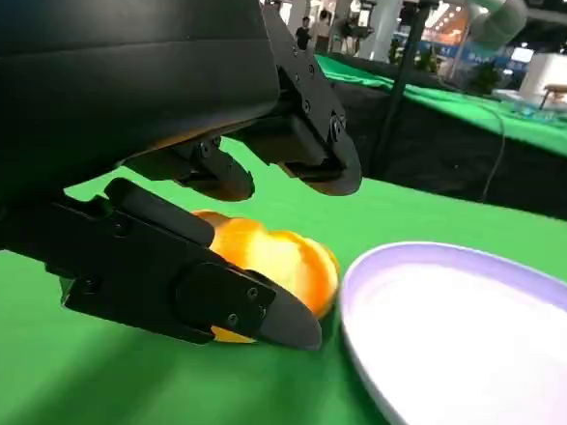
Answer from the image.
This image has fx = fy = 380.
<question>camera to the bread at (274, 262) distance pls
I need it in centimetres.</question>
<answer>17.8 cm</answer>
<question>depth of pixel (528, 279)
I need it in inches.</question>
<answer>10.7 in</answer>
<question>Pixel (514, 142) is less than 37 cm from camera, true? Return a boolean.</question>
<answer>false</answer>
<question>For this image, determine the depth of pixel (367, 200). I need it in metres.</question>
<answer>0.422 m</answer>
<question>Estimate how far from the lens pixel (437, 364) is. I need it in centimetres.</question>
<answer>19.4 cm</answer>
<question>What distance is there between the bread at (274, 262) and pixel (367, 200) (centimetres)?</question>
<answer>26.5 cm</answer>
